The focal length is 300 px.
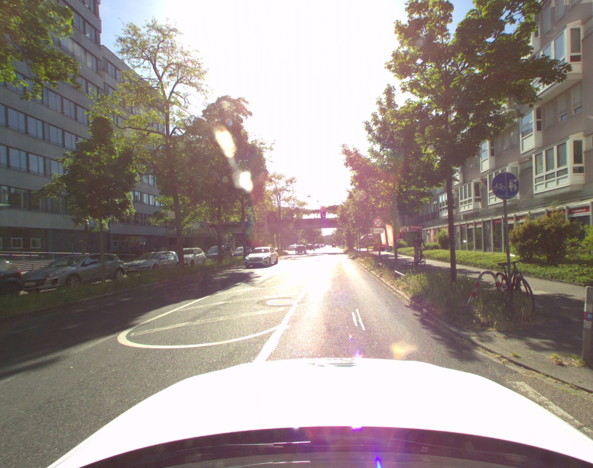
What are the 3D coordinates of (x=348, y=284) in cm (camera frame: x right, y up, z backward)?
(208, -196, -1141)

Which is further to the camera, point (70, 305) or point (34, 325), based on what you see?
point (70, 305)

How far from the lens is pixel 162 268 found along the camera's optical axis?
18.4 meters

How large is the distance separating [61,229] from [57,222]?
77 centimetres

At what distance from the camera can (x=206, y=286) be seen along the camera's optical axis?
1263 centimetres

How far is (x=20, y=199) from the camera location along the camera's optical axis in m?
32.6

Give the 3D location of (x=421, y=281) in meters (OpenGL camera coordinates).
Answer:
(4.06, -1.50, -9.23)

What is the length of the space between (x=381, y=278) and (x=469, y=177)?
2004 cm

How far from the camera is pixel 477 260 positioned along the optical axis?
14.0 m

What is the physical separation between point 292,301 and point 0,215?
115ft

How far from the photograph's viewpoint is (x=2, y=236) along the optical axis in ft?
117

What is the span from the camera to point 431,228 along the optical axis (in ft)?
106

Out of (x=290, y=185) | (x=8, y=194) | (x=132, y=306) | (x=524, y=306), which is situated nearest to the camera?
(x=524, y=306)

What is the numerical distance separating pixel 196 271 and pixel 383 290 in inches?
498

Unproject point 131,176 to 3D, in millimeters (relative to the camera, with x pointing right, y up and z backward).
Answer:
(-6922, 2394, -13767)

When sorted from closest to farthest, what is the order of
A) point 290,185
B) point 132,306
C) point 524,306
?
point 524,306
point 132,306
point 290,185

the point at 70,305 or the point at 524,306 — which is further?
the point at 70,305

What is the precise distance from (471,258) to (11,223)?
39550 millimetres

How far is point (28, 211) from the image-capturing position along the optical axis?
108 ft

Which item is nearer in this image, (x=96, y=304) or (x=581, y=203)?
(x=96, y=304)

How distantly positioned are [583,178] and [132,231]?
57.4 meters

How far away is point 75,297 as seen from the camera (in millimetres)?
10311

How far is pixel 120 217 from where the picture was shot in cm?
1344
